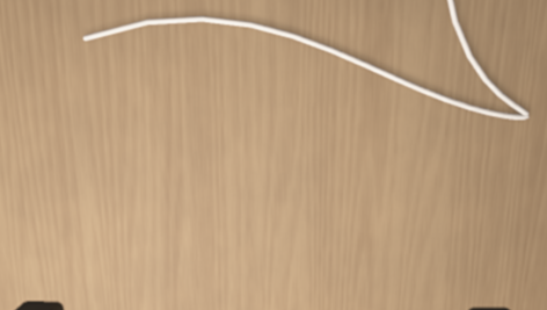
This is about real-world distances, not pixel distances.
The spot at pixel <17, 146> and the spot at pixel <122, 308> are 0.133 m apart.
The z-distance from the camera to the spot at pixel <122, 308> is 0.363 m.
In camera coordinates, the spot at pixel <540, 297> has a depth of 0.350 m.
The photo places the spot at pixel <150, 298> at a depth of 0.361 m.
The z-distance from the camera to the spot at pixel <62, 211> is 0.349 m.
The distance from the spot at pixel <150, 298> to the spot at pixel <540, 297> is 0.266 m.
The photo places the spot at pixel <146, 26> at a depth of 0.321 m.
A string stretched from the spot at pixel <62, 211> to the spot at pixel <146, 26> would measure 0.139 m.
